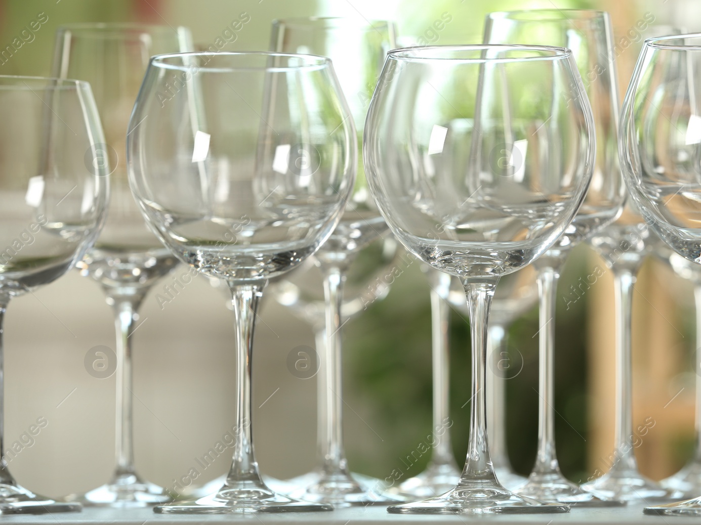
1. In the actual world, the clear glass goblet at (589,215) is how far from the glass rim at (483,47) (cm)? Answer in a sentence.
distance from the clear glass goblet at (589,215) to the glass rim at (483,47) is roughly 14.9 centimeters
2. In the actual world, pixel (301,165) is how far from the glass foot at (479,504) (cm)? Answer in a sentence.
distance from pixel (301,165) to the glass foot at (479,504) is roughly 16.3 centimeters
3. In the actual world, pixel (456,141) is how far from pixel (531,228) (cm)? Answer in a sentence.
distance from pixel (456,141) to pixel (531,228) is roughly 5.0 centimeters
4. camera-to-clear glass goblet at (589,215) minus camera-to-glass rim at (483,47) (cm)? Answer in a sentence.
Relative to the camera, the clear glass goblet at (589,215) is deeper than the glass rim at (483,47) by 12.0 centimeters.
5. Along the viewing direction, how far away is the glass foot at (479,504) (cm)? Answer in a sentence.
The estimated depth of the glass foot at (479,504) from the camera is 64.8 centimeters.
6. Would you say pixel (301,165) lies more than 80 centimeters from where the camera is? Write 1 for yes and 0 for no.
0
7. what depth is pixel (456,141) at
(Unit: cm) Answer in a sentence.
From the viewpoint of this photo, pixel (456,141) is 63.4 centimeters away.
